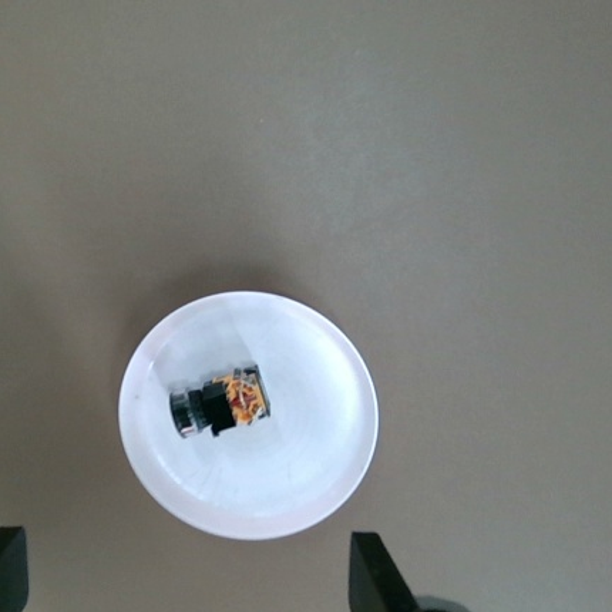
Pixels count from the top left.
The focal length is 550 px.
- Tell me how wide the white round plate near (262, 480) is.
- 186 mm
